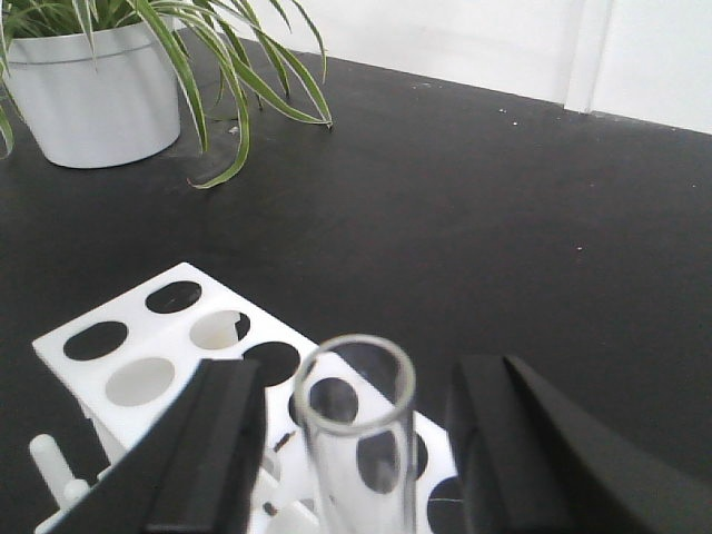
Judging by depth only, is the surface at (497, 328) nearer to the viewer than the surface at (259, 343)?
no

Judging by depth only, is the surface at (409, 106) nearer to the viewer than the surface at (686, 322)?
no

Judging by depth only, is the surface at (600, 280) nearer to the viewer than the surface at (435, 39)?
yes

Could you estimate how far the surface at (692, 498) is from the camera in millimetres?
66 mm

distance the surface at (409, 106) and the surface at (497, 328)
Measure in millimetres.
393 mm

Any idea how far the surface at (435, 39) is from the surface at (259, 343) in millimetres?
618 mm

Let me check the distance from the surface at (692, 498) to the surface at (686, 322). Measure in millimetres.
330 mm

